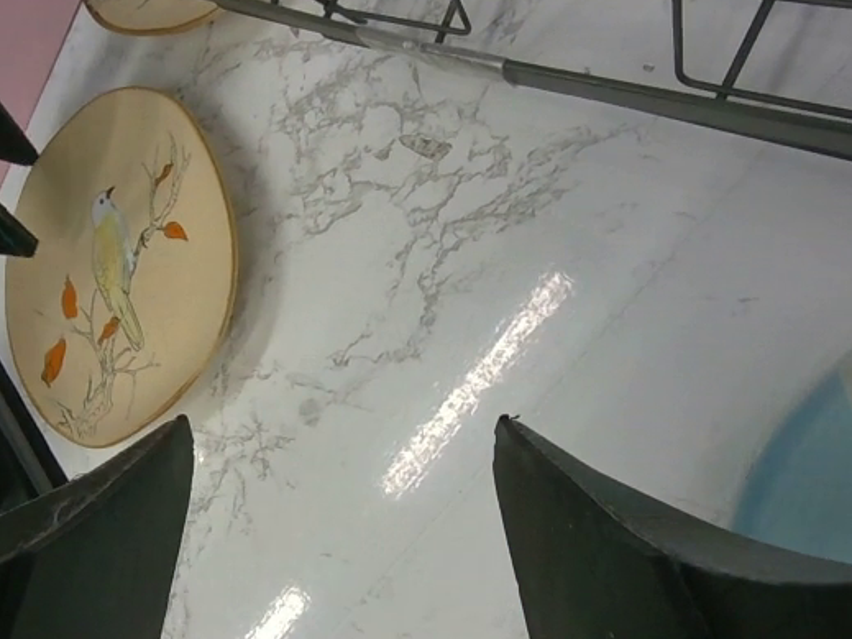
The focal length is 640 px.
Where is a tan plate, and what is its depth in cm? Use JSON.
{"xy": [119, 306], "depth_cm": 38.1}
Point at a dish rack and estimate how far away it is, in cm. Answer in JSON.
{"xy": [844, 133], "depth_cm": 20.1}
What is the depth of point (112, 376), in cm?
37.8
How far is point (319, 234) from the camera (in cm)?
31.5
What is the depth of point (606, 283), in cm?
24.1
